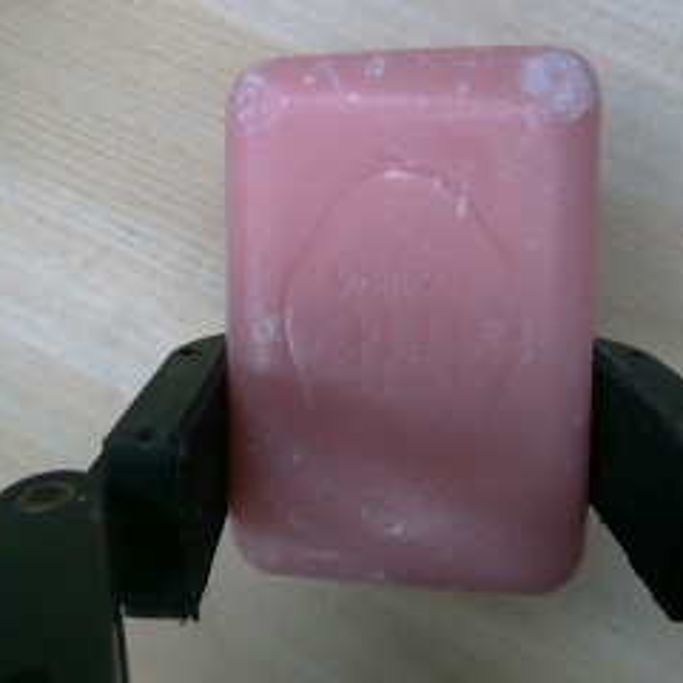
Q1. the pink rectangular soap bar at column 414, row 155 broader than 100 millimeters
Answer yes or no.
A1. No

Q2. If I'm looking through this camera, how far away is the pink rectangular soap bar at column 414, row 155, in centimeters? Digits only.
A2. 7.3

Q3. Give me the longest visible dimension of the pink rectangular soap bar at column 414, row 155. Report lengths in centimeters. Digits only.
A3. 6.7

